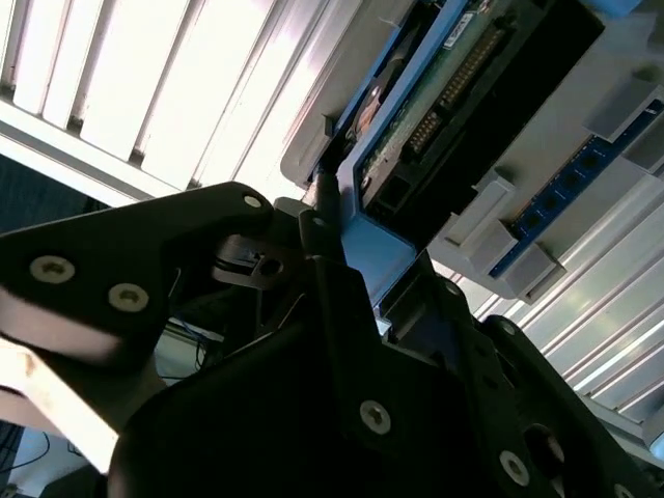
1. Which object, the spot at pixel (549, 197) or the spot at pixel (488, 395), has more distance to the camera?
the spot at pixel (549, 197)
2. Which object, the spot at pixel (98, 363) or the spot at pixel (272, 242), has more distance to the camera?
the spot at pixel (272, 242)
3. Which object, the spot at pixel (281, 331) or the spot at pixel (98, 422), has more distance to the camera?
the spot at pixel (281, 331)
4. Please tell me the depth of the spot at pixel (210, 388) as seen from the camera.
6.5 cm
